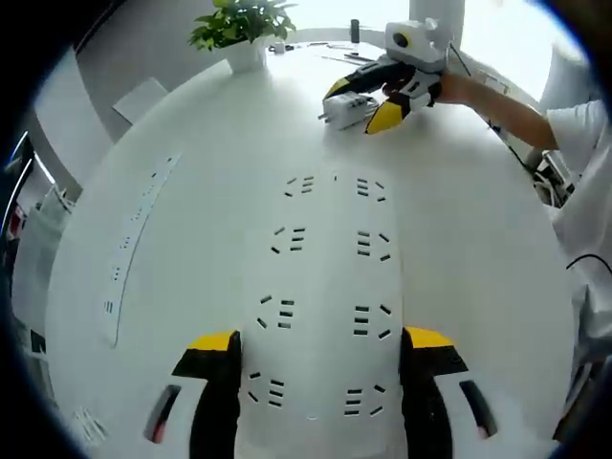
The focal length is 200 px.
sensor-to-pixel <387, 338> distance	90 millimeters
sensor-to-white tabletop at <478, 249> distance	140 millimeters
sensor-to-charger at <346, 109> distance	206 millimeters
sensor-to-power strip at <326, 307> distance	98 millimeters
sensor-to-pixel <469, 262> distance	135 millimeters
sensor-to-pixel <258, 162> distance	207 millimeters
